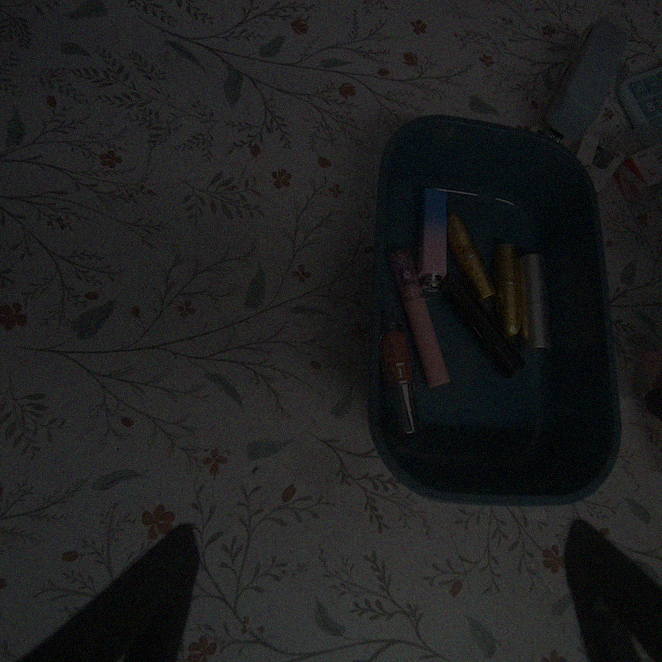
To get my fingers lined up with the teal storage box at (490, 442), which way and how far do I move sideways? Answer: 3.4 inches right.
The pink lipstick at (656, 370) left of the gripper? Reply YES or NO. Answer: NO.
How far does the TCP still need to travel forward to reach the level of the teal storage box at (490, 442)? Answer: 6.1 inches.
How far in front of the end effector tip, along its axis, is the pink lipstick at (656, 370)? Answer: 7.8 inches.
